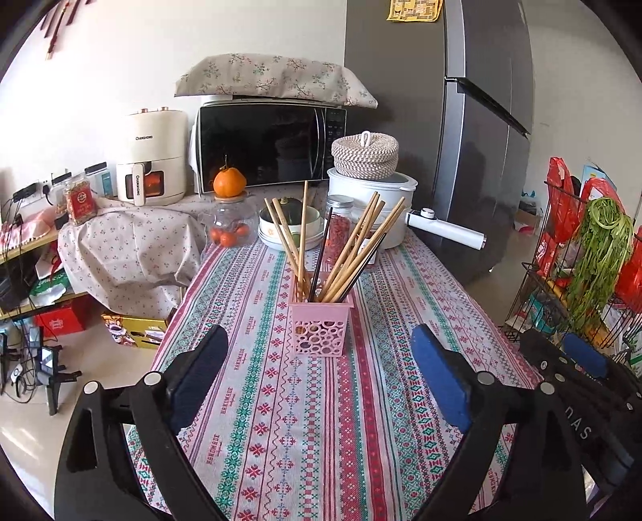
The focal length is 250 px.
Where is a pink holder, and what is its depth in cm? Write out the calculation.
Location: (320, 329)
Opposite edges: (290, 314), (347, 327)
Size in the image = sqrt((347 - 290)^2 + (327 - 314)^2) = 58 px
Real size: about 7.4 cm
Depth = focal length * real size / size in the image = 250 * 7.4 / 58 = 31.9 cm
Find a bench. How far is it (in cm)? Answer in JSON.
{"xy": [321, 421], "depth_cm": 24.3}
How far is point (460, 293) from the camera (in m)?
0.470
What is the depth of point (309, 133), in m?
0.665
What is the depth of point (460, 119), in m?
0.519
